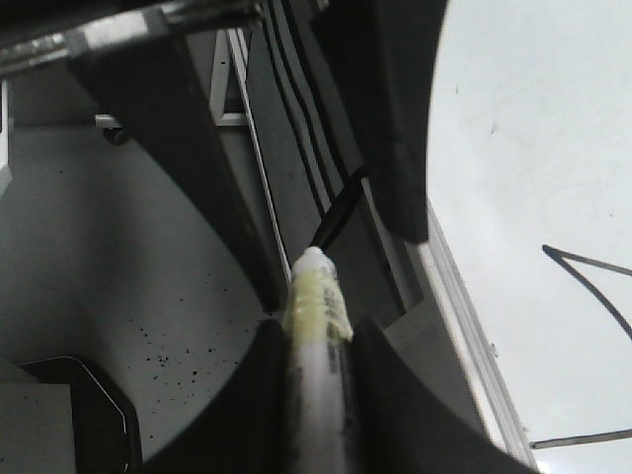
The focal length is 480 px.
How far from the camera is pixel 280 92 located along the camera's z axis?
0.694 m

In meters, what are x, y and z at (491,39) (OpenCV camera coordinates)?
(0.119, -0.130, 0.337)

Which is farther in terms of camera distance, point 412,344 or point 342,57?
point 412,344

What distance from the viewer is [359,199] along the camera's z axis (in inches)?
20.47

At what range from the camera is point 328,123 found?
1.798 ft

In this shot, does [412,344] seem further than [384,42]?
Yes

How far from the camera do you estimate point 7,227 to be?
44.98 inches

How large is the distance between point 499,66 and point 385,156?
24.2 cm

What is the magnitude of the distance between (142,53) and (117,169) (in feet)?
4.251

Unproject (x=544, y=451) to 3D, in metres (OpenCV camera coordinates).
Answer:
(0.118, 0.118, 0.256)

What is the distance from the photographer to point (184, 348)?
43.54 inches

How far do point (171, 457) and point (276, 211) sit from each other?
2.428ft

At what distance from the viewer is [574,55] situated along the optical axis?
1.010ft

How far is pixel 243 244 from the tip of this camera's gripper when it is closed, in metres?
0.037

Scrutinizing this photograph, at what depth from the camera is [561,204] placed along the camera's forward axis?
11.31 inches

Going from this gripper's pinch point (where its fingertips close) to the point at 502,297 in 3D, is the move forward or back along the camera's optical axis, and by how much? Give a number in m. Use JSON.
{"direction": "forward", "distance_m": 0.170}

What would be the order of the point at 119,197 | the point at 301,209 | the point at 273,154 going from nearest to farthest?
the point at 301,209 → the point at 273,154 → the point at 119,197

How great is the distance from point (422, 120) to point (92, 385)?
90.5 centimetres

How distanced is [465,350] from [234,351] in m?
0.924

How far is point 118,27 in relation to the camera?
97mm

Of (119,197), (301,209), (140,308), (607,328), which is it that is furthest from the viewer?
(119,197)

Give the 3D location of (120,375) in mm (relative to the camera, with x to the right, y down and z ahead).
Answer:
(-424, 317, 1036)

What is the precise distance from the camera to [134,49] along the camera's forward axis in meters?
0.100

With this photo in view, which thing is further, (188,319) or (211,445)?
(188,319)

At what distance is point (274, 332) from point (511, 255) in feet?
0.735

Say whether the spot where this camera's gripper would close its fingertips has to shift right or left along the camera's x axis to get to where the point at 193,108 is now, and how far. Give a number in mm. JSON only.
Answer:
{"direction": "left", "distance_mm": 29}

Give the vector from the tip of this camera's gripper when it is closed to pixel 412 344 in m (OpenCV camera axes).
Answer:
(0.074, 0.064, 0.277)
